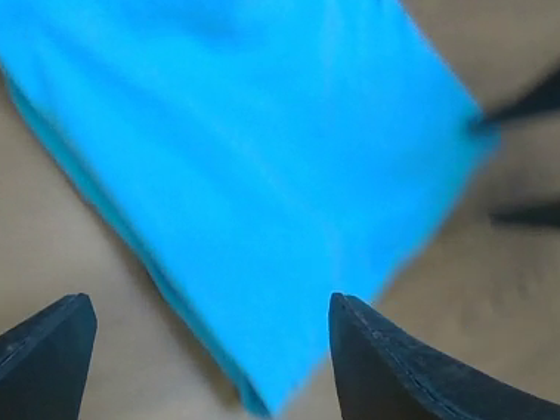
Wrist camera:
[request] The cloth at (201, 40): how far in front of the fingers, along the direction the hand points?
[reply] I'd say 17.0 cm.
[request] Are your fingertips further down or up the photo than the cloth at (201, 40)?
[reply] The fingertips are further down in the photo.
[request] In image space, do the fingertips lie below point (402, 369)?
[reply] No.
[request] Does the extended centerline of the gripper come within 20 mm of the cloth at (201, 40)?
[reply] no
